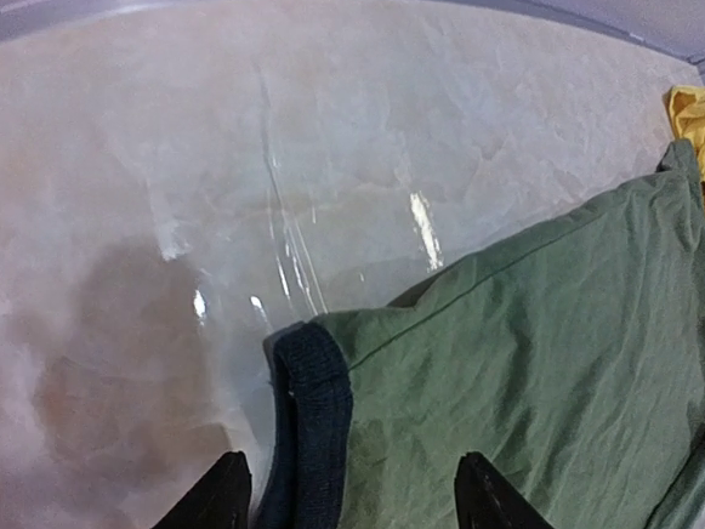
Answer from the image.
The z-distance from the camera to the spot at <422, 410> is 148 mm.
The z-distance from the camera to the spot at <357, 407> is 136 mm.
The z-distance from the camera to the spot at <98, 219> is 109 mm.
The z-distance from the camera to the spot at <638, 44> is 315 mm.
The z-distance from the camera to the spot at <312, 432> is 118 mm.
